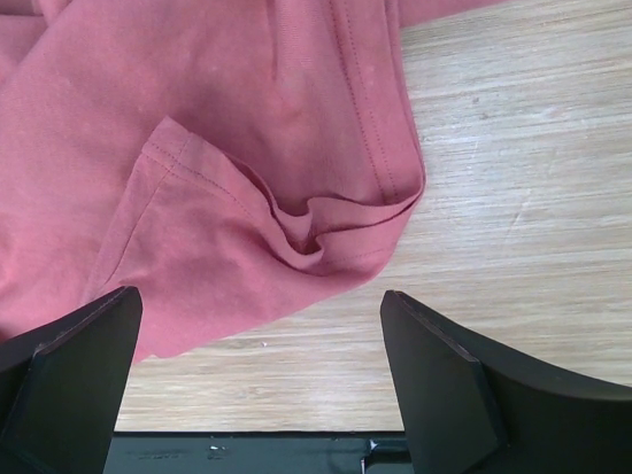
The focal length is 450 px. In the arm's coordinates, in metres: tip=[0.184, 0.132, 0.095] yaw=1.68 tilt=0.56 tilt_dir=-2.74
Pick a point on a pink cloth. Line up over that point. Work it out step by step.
Pink cloth: at (189, 137)
Where the gripper would land: (285, 239)
Offset right in the image ≈ -0.041 m
Offset up in the image ≈ 0.047 m
Image right, in the arm's axes = (cos(yaw), sin(yaw)) = (cos(1.68), sin(1.68)) = (-0.109, 0.994)
Image up, in the arm's axes = (-sin(yaw), cos(yaw)) = (-0.994, -0.109)
Move = offset right × image right + offset up × image up = -0.041 × (-0.109, 0.994) + 0.047 × (-0.994, -0.109) = (-0.042, -0.046) m
Target = tip + move = (0.184, 0.132) + (-0.042, -0.046) = (0.142, 0.086) m
Distance to move = √((-0.042)² + (-0.046)²) = 0.062 m
Already lined up (within 0.02 m)? 0.062 ≥ 0.02, so no
